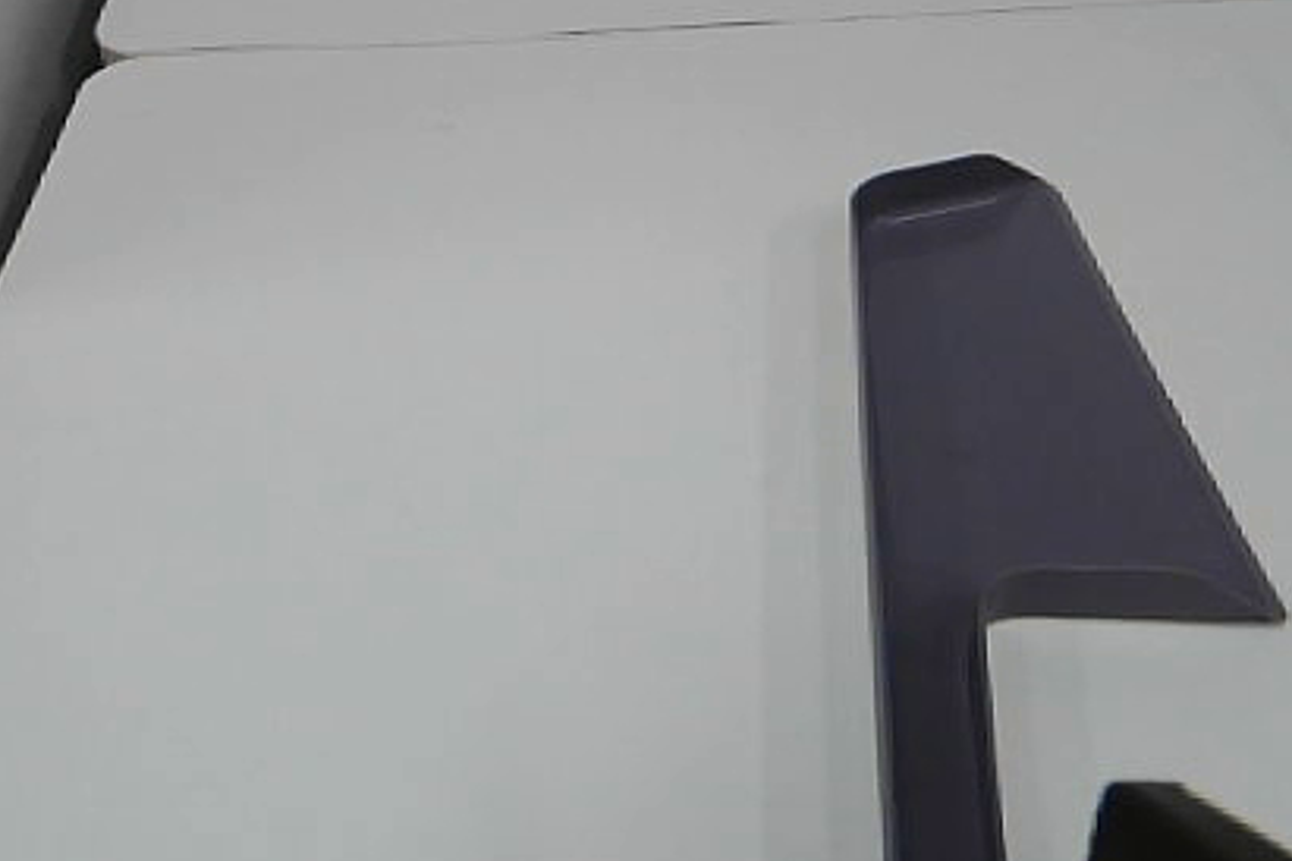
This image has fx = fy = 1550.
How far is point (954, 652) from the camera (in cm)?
45.1
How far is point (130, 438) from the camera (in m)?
0.537
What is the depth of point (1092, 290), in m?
0.557
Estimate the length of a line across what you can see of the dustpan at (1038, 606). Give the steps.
Physical size ≈ 11.6 cm
Edges: (875, 616), (1273, 592)
Size in pixels = √((1273 − 875)² + (616 − 592)²) = 399 px
